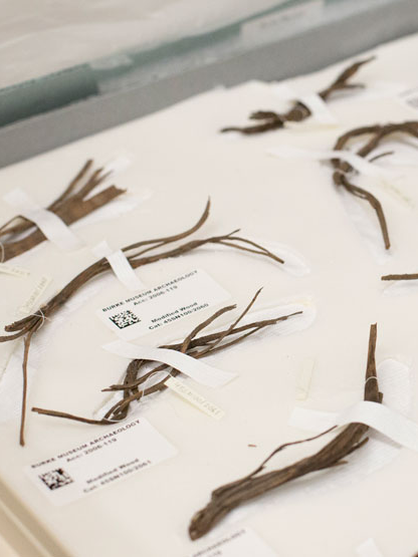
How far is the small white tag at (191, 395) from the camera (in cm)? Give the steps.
Opposite edges: (168, 378), (220, 418)
Real size ≈ 2.8 cm
Size in pixels = √((220 − 168)² + (418 − 378)²) = 66 px
Focal length ≈ 1830 px
Distance from the camera = focal length × real size / size in pixels = 1830 × 2.8 / 66 = 77.6 cm
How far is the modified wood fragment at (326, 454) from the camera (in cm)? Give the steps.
Opposite edges: (377, 340), (189, 538)
Real size ≈ 11.1 cm
Size in pixels = √((377 − 189)² + (538 − 340)²) = 273 px
Distance from the camera = focal length × real size / size in pixels = 1830 × 11.1 / 273 = 74.4 cm
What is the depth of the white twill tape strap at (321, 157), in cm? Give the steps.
Opposite edges: (268, 148), (388, 174)
Real size ≈ 6.3 cm
Size in pixels = √((388 − 268)² + (174 − 148)²) = 123 px
Distance from the camera = focal length × real size / size in pixels = 1830 × 6.3 / 123 = 93.7 cm
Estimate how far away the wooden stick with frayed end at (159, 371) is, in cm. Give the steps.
Opposite edges: (80, 423), (299, 310)
Real size ≈ 10.8 cm
Size in pixels = √((299 − 80)² + (423 − 310)²) = 246 px
Distance from the camera = focal length × real size / size in pixels = 1830 × 10.8 / 246 = 80.3 cm
